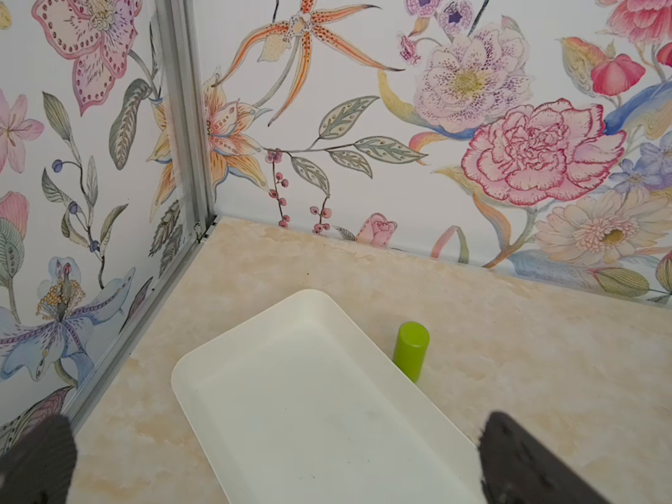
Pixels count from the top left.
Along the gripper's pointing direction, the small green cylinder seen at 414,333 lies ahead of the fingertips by 25 centimeters.
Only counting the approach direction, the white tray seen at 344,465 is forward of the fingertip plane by 17 centimeters.
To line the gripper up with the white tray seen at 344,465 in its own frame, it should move 6 centimeters to the right and 27 centimeters down.
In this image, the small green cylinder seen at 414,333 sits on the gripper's right.
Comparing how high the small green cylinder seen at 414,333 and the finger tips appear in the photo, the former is higher.
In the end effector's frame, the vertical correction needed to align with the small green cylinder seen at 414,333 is 20 centimeters down.
